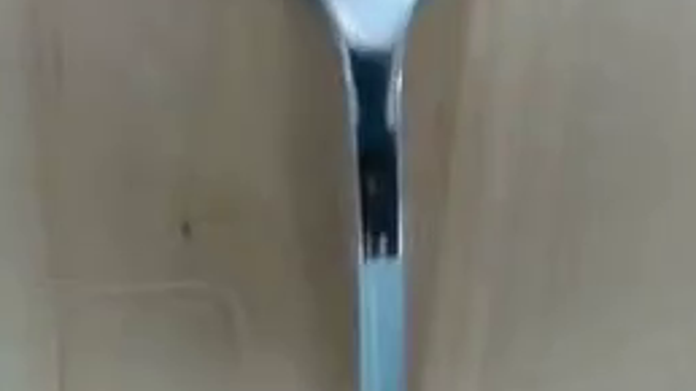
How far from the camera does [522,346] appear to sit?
11.2 centimetres

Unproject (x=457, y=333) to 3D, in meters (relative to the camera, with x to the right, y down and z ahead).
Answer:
(0.014, 0.018, 0.111)

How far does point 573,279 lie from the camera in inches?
4.34

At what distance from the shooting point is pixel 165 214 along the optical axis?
10.2 centimetres

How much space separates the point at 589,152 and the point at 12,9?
66 mm

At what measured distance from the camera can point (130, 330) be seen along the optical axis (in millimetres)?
105

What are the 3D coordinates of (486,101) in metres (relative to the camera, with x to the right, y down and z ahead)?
(0.016, -0.011, 0.103)

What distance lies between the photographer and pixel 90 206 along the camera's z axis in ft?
0.329

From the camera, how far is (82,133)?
97mm

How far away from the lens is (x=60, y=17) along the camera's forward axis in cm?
9.3

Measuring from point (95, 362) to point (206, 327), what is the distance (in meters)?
0.014

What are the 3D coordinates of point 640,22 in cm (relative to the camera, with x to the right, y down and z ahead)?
(3.3, -1.9, 10.2)

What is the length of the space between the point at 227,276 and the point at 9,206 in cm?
2.6

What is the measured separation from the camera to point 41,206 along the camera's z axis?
99 mm

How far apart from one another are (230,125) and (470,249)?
33 millimetres

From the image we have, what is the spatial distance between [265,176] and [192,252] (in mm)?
13

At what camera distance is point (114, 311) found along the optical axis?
104 mm
